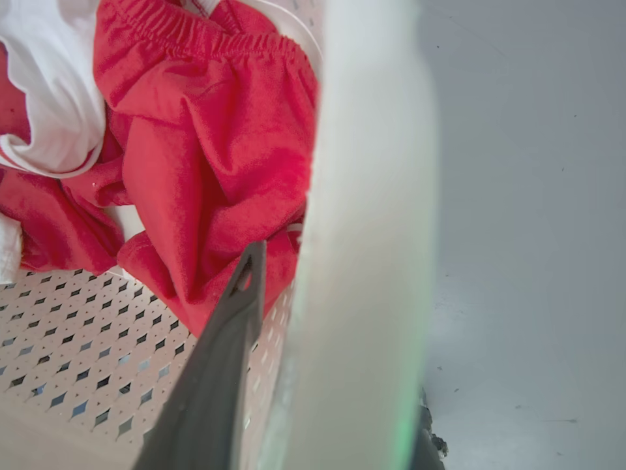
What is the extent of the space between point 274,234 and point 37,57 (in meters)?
0.16

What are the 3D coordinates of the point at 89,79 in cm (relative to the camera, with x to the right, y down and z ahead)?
(-12.1, -8.4, 16.0)

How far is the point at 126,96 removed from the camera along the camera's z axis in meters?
0.15

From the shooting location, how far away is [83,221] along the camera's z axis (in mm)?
196

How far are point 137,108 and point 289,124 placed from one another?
7.5cm

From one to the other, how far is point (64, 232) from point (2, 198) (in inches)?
1.73

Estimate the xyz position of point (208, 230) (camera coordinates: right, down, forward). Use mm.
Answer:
(-53, -2, 157)

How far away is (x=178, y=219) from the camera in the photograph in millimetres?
145

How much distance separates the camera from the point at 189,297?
148 millimetres

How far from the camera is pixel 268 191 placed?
0.16 m

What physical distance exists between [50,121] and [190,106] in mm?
83

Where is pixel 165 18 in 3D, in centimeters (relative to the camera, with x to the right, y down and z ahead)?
(-7.3, -10.8, 15.0)

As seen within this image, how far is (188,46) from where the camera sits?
157 mm

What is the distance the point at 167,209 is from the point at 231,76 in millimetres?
73

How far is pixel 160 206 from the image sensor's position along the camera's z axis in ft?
0.48

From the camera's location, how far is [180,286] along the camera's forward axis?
0.15 meters

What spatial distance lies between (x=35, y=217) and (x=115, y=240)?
0.05 metres

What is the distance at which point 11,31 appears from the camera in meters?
0.15
